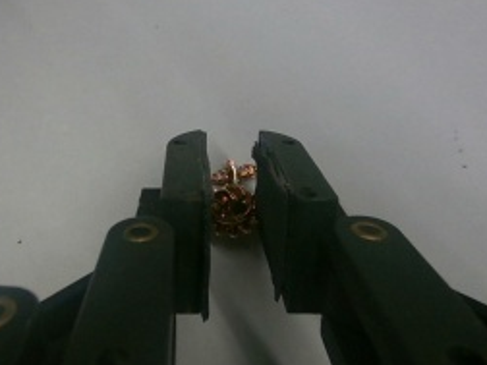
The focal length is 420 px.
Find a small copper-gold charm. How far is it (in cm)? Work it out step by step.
Pixel: (232, 197)
Endpoints: (233, 163), (233, 236)
Apparent span = 236 − 163 = 73 px
True span ≈ 1.8 cm
Depth = focal length × true span ÷ apparent span = 420 × 1.8 ÷ 73 = 10.4 cm
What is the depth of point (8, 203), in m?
0.113
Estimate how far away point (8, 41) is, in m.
0.140
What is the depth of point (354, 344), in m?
0.062
